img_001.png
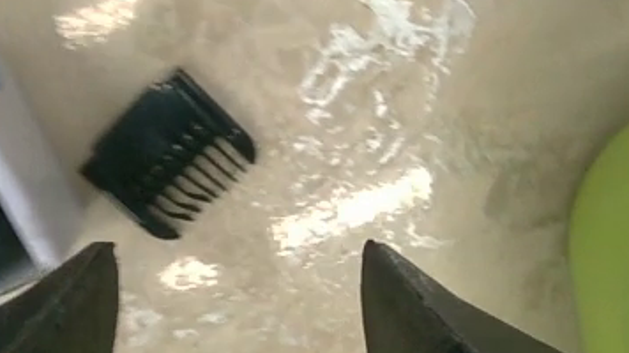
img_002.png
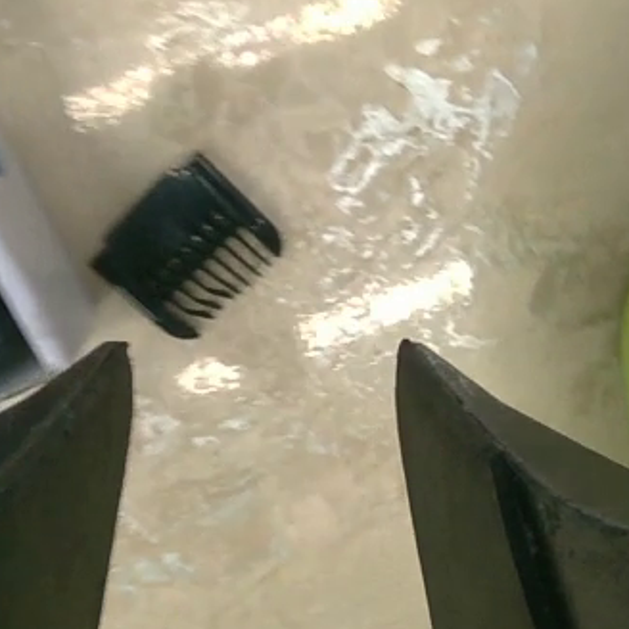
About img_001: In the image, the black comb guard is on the left.
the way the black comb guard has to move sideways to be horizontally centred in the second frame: right.
